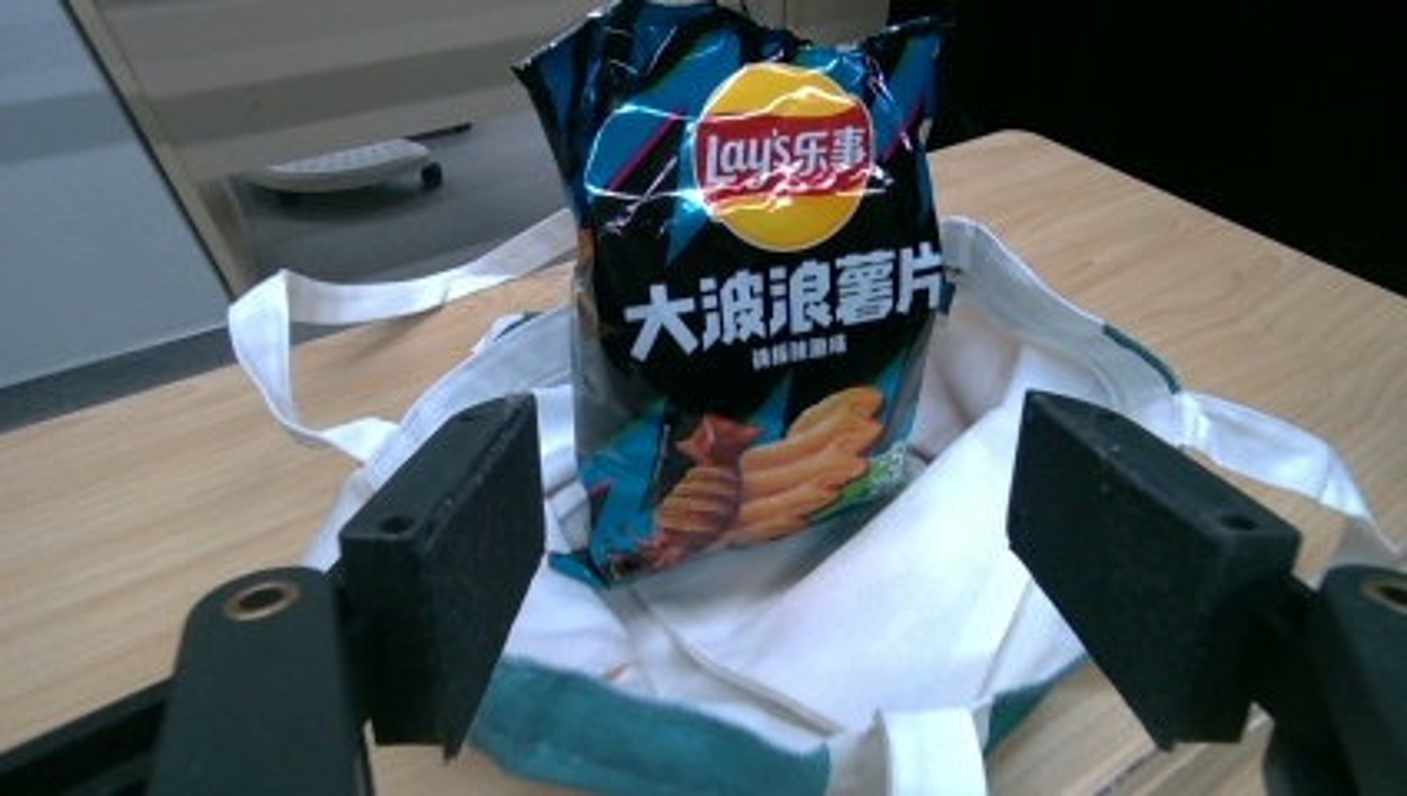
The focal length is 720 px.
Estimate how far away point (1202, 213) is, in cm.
53.6
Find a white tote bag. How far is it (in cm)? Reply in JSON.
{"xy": [827, 661], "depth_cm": 23.7}
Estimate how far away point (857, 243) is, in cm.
23.4
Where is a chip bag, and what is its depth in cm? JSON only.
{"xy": [735, 134], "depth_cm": 21.9}
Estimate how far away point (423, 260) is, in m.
1.59
